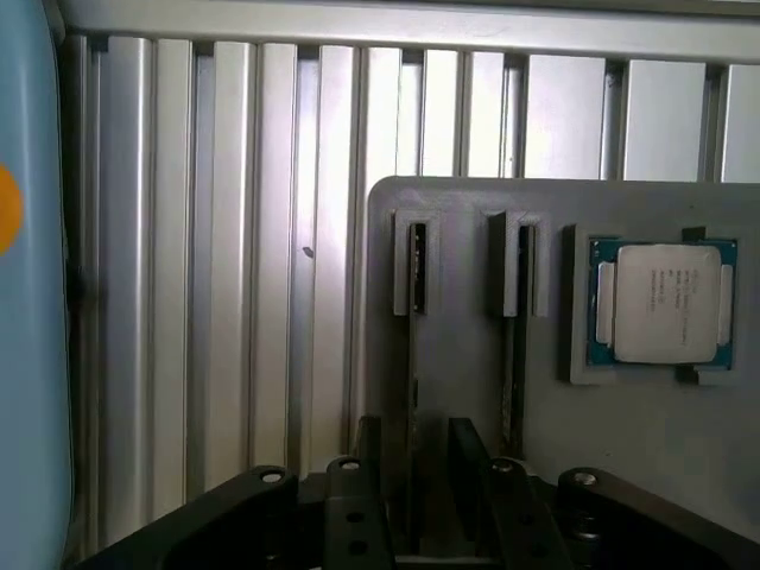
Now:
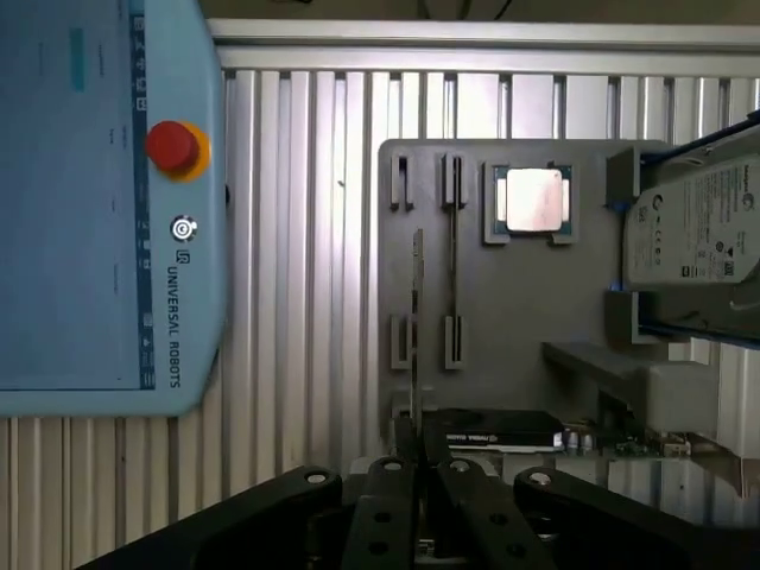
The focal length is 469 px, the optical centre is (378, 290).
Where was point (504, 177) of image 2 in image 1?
[610, 259]
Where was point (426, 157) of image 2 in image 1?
[463, 213]
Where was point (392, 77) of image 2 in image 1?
[407, 57]
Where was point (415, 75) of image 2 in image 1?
[449, 55]
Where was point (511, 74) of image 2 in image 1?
[627, 59]
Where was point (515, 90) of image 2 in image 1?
[635, 88]
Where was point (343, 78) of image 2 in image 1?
[315, 56]
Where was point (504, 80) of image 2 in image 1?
[611, 69]
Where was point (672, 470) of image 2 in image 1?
out of view
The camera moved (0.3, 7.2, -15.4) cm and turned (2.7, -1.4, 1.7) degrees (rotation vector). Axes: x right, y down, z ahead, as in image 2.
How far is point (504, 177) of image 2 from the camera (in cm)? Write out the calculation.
Match in image 1: (610, 259)
Lens distortion: small
Without the rotation = (610, 259) rotated by (-2.7, 1.4, -1.7) degrees = (623, 274)
Shift in x = 623 - 504 = 119 px
Pixels from centre = 623 - 378 = 245 px
Depth = (focal length * move right - pixels from centre * move ahead) / shift = (469 * 0.3 - 245 * (-15.4)) / 119 = (140.7 - (-3773)) / 119 = 3913.7 / 119 = 32.9 cm
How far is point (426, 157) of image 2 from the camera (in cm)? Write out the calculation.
Match in image 1: (463, 213)
Lens distortion: small
Without the rotation = (463, 213) rotated by (-2.7, 1.4, -1.7) degrees = (472, 233)
Shift in y = 233 - 157 = 76 px
Pixels from centre = 233 - 290 = -57 px
Depth = (focal length * move down - pixels from centre * move ahead) / shift = (469 * 7.2 - (-57) * (-15.4)) / 76 = (3376.8 - 877.8) / 76 = 2499 / 76 = 32.9 cm
